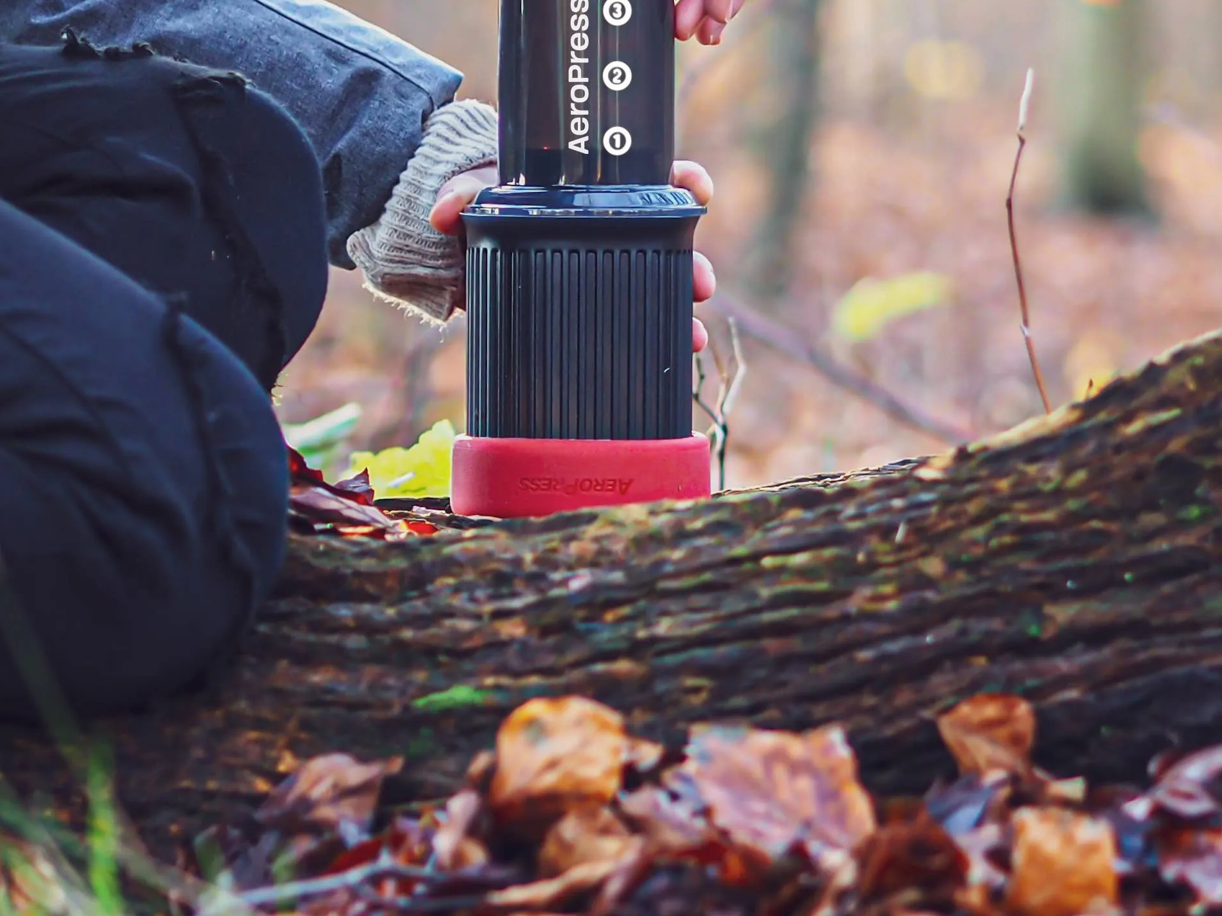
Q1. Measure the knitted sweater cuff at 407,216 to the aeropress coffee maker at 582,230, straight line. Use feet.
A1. 0.3 ft.

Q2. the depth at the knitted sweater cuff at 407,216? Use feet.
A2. 4.2 ft.

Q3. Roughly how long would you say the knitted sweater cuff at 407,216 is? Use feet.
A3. 0.3 ft.

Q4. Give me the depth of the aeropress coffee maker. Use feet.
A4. 4.0 ft.

